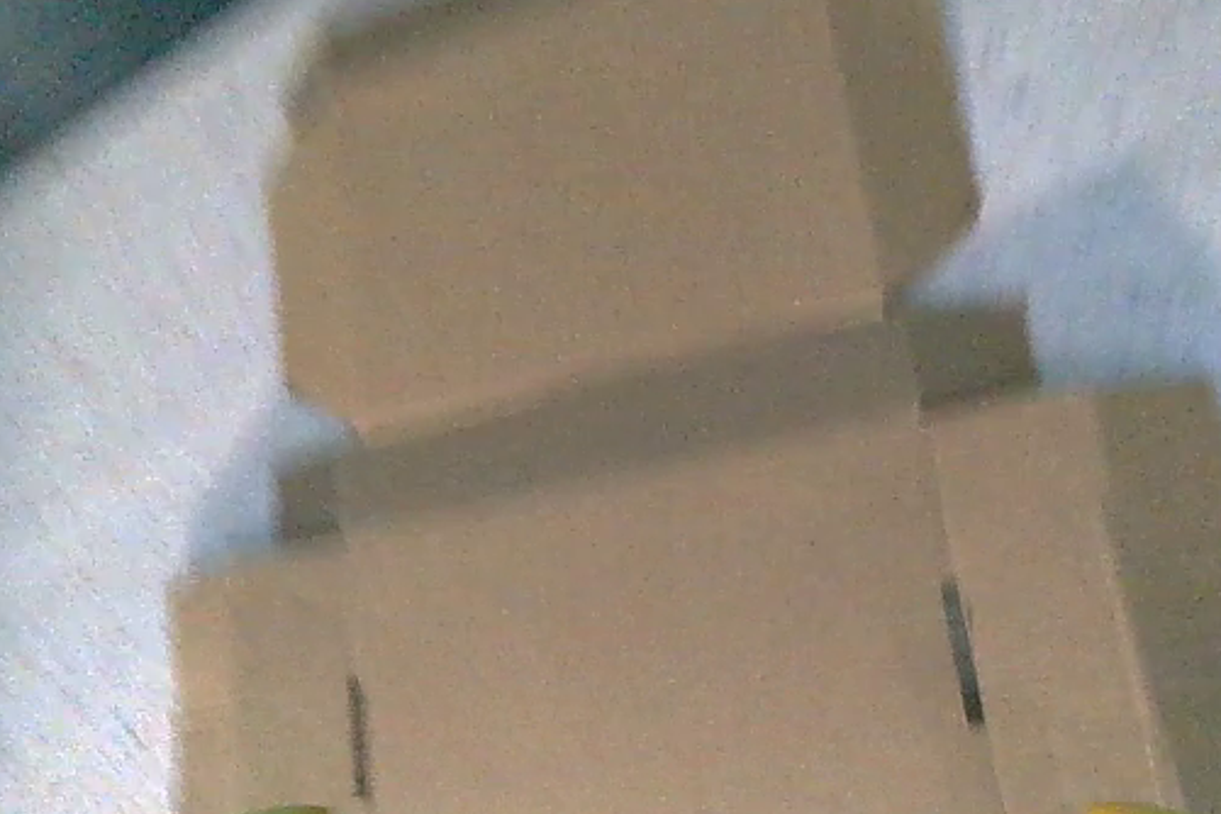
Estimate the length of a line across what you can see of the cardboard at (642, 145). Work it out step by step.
True size: about 26.1 cm
Opposite edges: (274, 232), (950, 74)
Size in the image = sqrt((950 - 274)^2 + (232 - 74)^2) = 694 px
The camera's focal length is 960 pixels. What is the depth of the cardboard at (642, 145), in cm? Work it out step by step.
Distance from the camera = focal length * true size / size in the image = 960 * 26.1 / 694 = 36.1 cm
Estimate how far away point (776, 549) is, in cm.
29.9
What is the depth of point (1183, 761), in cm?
25.7
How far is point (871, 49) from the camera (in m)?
0.322
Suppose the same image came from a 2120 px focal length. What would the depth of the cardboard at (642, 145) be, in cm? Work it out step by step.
Distance from the camera = focal length * true size / size in the image = 2120 * 26.1 / 694 = 79.7 cm
